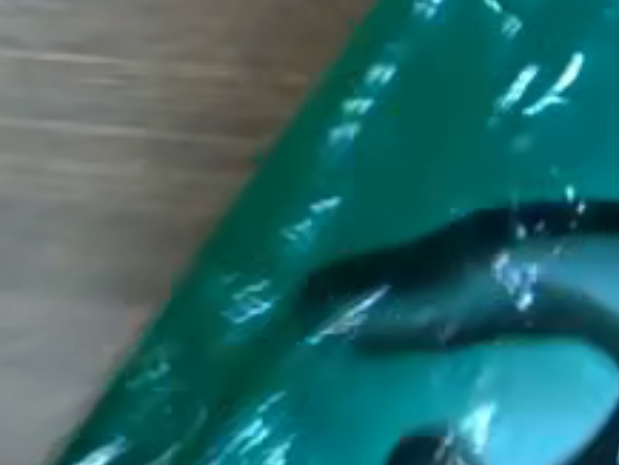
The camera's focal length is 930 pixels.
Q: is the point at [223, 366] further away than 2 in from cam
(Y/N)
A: Y
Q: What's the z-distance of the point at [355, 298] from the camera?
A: approximately 4.4 in
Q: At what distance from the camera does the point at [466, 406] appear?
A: approximately 4.5 in
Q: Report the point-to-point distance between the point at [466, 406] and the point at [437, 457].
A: approximately 0.3 in
